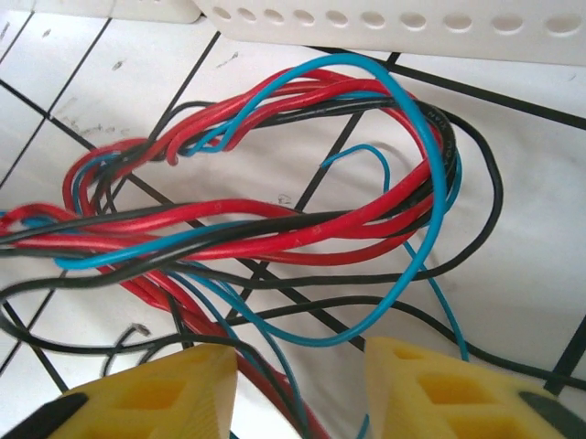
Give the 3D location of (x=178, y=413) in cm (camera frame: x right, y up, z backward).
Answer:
(-1.9, -3.1, -5.9)

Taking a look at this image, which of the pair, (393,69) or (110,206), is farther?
(110,206)

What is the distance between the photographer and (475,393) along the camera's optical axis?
0.07 meters

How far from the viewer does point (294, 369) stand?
0.13 m

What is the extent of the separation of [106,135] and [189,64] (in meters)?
0.06

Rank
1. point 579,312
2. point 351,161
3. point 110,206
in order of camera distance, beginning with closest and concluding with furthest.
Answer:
point 579,312
point 351,161
point 110,206

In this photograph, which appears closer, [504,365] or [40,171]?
[504,365]

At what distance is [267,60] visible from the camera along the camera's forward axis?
176 mm

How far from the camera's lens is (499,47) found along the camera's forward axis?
4.84 inches

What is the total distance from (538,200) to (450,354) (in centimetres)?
5.7

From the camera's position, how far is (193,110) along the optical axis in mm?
187

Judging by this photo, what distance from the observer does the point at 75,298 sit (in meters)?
0.18

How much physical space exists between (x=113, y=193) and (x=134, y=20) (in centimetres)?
12.0

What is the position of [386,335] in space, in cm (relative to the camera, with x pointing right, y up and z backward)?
(3.2, -3.8, -12.2)

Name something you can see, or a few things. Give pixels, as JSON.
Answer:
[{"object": "cables", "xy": [275, 209]}]

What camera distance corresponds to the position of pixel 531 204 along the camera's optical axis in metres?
0.12

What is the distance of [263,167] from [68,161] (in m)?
0.14

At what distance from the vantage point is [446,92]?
137 millimetres
